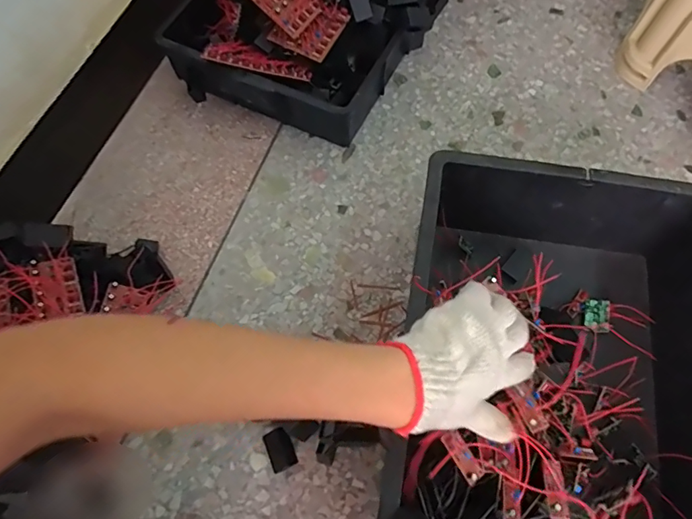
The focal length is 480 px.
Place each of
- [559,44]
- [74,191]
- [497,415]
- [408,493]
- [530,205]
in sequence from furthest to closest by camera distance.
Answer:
[559,44] > [74,191] > [530,205] > [408,493] > [497,415]

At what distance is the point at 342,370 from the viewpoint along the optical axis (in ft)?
0.960

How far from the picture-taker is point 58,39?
0.682 metres

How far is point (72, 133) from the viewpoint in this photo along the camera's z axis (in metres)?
0.745

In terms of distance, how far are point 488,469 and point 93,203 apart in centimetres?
68.4

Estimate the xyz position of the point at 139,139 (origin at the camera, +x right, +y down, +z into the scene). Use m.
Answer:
(-0.334, -0.196, 0.821)

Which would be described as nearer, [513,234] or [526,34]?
[513,234]

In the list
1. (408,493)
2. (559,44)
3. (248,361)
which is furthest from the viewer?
(559,44)

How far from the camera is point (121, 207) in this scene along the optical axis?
0.764 metres

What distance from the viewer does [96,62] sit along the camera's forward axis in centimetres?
75.2

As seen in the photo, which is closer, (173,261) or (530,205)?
(530,205)

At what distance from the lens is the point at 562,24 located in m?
0.909

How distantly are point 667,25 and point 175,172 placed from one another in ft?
2.745

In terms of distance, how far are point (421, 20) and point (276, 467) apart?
699 millimetres

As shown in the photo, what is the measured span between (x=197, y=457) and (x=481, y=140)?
0.641 m

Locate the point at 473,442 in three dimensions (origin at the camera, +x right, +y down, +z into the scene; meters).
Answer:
(0.109, 0.155, 0.393)

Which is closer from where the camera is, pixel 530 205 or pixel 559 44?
pixel 530 205

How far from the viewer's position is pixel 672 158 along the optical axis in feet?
2.512

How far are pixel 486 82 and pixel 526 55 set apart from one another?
0.109 metres

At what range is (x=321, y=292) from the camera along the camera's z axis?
69.0 cm

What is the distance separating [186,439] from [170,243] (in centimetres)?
28.0

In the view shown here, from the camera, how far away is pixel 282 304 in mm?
687

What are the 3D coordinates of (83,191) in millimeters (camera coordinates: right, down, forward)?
(-400, -104, 778)
